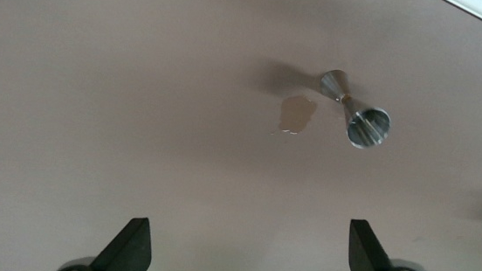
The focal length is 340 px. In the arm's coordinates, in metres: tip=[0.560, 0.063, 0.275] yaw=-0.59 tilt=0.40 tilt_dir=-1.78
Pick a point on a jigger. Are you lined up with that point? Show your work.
Jigger: at (368, 126)
Where the gripper would land: (225, 61)
Gap right in the picture ≈ 0.145 m
Gap up in the picture ≈ -0.050 m
Picture right, in the arm's axes = (cos(yaw), sin(yaw)) = (cos(-0.59), sin(-0.59)) = (0.831, -0.556)
Picture up, in the arm's axes = (-sin(yaw), cos(yaw)) = (0.556, 0.831)
Move = gap right * picture right + gap up * picture up = 0.145 * (0.831, -0.556) + (-0.050) * (0.556, 0.831) = (0.093, -0.122) m
Goal = tip + move = (0.560, 0.063) + (0.093, -0.122) = (0.653, -0.059) m
Distance to move = sqrt(0.093^2 + (-0.122)^2) = 0.153 m
Lined up (within 0.02 m)? 0.153 >= 0.02, so no
